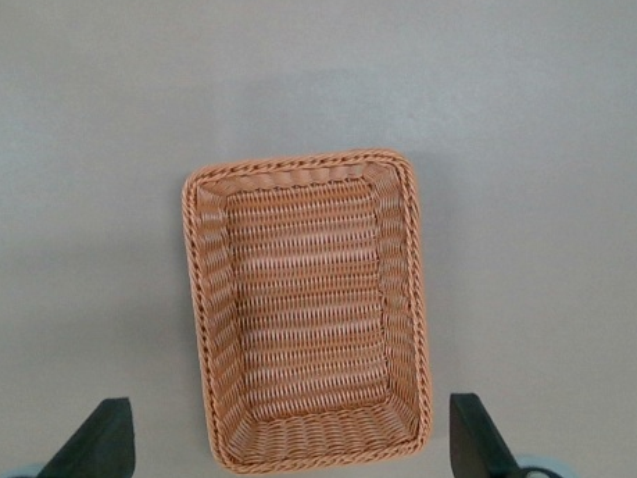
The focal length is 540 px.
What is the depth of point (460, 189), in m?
0.625
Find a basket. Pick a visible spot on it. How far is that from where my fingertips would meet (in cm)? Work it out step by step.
Where the fingertips would meet: pixel (292, 405), depth ≈ 16.4 cm
Basket: pixel (304, 242), depth ≈ 62.3 cm
Forward = object depth − fingertip depth = 62.3 − 16.4 = 45.9 cm
Right of the fingertips ≈ -1.6 cm
Down from the fingertips ≈ -2.1 cm
Straight-line distance = √(forward² + right² + down²) = √(45.9² + (-1.6)² + (-2.1)²) = 46.0 cm
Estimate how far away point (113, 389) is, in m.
0.634
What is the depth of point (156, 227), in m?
0.619
